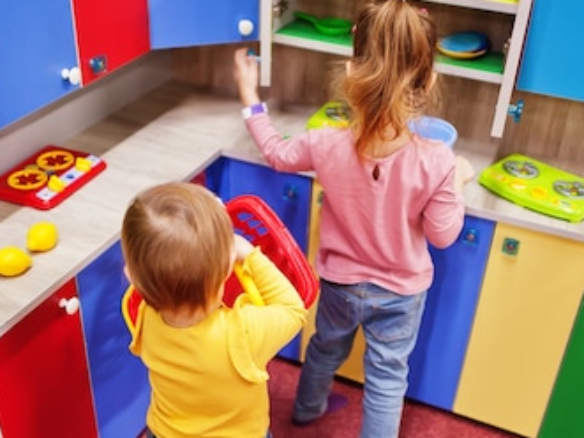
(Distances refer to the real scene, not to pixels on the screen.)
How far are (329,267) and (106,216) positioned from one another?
0.54 meters

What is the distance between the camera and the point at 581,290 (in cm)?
200

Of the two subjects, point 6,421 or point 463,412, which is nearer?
point 6,421

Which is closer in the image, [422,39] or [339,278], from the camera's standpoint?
[422,39]

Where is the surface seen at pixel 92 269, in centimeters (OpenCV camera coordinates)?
(-44, 11, 178)

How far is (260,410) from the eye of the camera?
5.03ft

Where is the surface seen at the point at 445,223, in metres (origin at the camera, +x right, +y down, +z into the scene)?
(0.34, 0.01, 1.79)

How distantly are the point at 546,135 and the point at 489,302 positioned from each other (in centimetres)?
50

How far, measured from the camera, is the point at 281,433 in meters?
2.27

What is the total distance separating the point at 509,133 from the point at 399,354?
714 mm

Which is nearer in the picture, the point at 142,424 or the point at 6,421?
the point at 6,421

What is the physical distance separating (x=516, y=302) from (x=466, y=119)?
55cm

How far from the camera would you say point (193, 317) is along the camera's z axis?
138 centimetres

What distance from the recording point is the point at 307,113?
2424 millimetres

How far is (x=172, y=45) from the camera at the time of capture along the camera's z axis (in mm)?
2165

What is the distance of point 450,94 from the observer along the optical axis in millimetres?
2300

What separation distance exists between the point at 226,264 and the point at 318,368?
0.88m

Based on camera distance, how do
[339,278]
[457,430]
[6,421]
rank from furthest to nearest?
[457,430] → [339,278] → [6,421]

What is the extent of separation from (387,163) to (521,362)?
2.55 ft

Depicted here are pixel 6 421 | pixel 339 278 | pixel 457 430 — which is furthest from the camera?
pixel 457 430

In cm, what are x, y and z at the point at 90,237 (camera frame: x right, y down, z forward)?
(-45, 4, 181)

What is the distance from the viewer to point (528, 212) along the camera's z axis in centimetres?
199

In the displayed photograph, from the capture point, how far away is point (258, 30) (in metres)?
2.21
